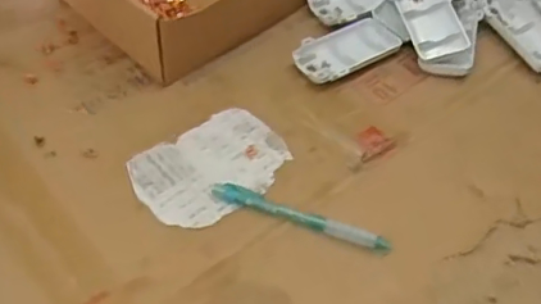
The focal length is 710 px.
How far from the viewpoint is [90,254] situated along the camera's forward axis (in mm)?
483

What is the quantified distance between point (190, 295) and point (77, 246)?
86 mm

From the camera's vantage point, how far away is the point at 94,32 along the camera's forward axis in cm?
62.0

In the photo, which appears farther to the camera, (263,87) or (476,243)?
(263,87)

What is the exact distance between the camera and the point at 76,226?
496 millimetres

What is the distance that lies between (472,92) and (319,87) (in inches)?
5.07

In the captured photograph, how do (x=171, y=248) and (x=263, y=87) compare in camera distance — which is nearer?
(x=171, y=248)

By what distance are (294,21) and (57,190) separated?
0.861 ft

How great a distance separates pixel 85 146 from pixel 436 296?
0.28 metres

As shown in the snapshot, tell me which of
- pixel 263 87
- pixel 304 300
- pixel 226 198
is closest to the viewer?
pixel 304 300

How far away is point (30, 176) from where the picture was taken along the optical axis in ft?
1.70

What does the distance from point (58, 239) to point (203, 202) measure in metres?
0.10

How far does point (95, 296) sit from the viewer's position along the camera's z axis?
46.3 cm

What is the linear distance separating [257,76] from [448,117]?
0.16 meters

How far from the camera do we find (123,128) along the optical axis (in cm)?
55.5

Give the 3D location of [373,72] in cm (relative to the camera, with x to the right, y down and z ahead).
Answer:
(8.8, -6.8, 60.8)

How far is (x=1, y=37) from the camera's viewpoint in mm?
605

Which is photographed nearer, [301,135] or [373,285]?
[373,285]

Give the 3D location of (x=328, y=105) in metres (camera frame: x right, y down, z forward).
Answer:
(0.047, -0.038, 0.581)

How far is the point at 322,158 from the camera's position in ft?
1.79

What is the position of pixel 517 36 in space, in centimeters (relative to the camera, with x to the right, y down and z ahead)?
(21.9, -10.3, 63.7)

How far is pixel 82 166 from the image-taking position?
1.732 ft

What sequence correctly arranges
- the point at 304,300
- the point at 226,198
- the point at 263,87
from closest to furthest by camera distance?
the point at 304,300 < the point at 226,198 < the point at 263,87
